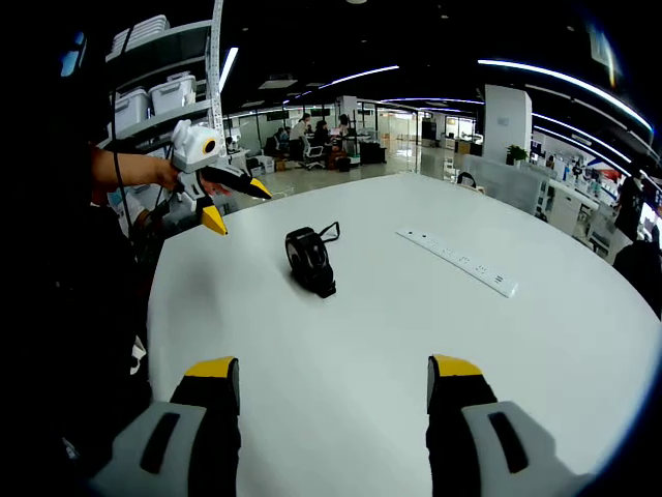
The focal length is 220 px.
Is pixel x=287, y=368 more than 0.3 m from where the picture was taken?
nope

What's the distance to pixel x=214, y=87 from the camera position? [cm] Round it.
Close to 75 cm.

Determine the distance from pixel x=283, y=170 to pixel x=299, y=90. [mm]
It comes to 2604 mm.

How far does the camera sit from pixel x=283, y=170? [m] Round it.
That's 4.84 m.

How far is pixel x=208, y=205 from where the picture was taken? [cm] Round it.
Around 29 cm.

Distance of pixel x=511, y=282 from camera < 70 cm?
yep

